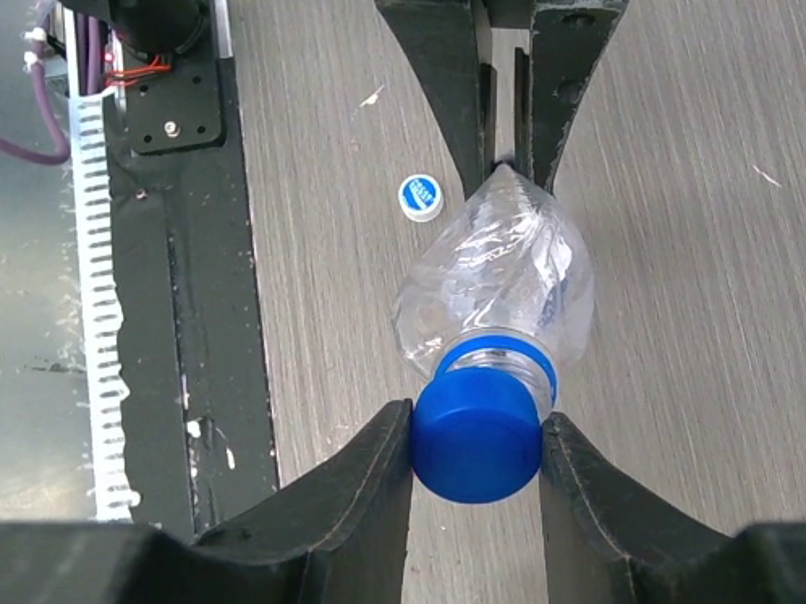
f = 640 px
Input: To pick up the white cap @ (418, 191), how wide is it across?
Output: 31 mm
Input: Please tell me the depth of the dark blue cap @ (476, 434) as seen from the camera.
Output: 131 mm
Input: Depth reading at the bottle @ (494, 305)?
Output: 176 mm
Input: Tell me the distance between the camera and the white cap @ (418, 191).
Output: 442 mm
